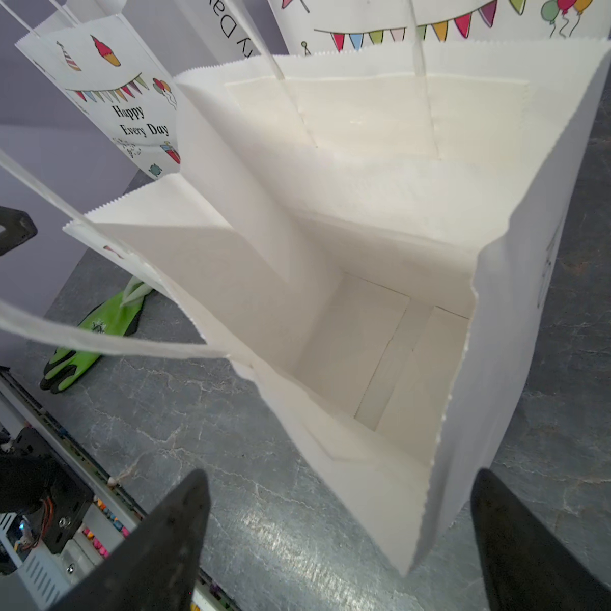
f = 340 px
1. Gripper-to-carrier bag at pixel <373, 185> alignment offset, please. Measure in centimetres.
right by 2.1 cm, up by 5.1 cm
2. Is the carrier bag at pixel <373, 185> beyond where the jaws end up after a 30 cm advance along their pointing direction? (Y/N)
N
